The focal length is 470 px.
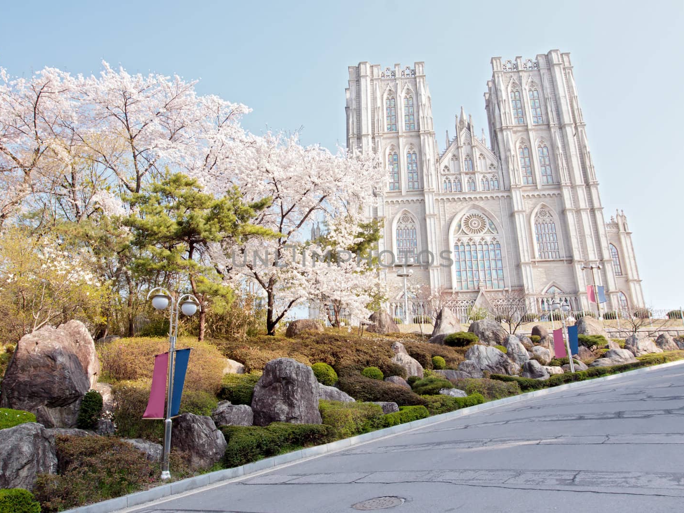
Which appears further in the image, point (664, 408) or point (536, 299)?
point (536, 299)

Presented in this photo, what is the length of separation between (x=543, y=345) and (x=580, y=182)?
26534mm

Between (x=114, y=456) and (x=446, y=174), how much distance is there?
142ft

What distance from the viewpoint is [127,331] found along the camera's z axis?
16824mm

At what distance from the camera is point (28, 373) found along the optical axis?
9141mm

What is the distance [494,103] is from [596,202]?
14369 mm

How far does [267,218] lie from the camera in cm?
1887

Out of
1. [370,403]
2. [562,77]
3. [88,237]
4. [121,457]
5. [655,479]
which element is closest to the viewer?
[655,479]

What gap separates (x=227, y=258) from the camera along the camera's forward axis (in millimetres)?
16615

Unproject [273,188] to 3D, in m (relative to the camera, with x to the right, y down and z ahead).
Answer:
(-2.57, -2.56, 17.79)

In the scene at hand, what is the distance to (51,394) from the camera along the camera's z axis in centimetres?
917

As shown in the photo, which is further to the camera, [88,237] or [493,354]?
[493,354]

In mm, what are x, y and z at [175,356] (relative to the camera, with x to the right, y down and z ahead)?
(-3205, 1911, 9062)

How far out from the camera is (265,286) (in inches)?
670

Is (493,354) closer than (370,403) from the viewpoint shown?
No

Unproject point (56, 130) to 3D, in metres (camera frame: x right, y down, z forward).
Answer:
(-10.92, -4.83, 18.07)

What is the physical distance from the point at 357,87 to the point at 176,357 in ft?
149

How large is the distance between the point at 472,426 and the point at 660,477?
5143 mm

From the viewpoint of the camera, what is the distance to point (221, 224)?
1428 centimetres

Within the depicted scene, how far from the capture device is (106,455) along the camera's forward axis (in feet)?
23.6

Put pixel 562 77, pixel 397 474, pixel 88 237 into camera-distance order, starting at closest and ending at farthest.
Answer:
pixel 397 474 < pixel 88 237 < pixel 562 77

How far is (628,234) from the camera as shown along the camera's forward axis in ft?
160

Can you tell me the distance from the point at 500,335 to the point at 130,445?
19.6m
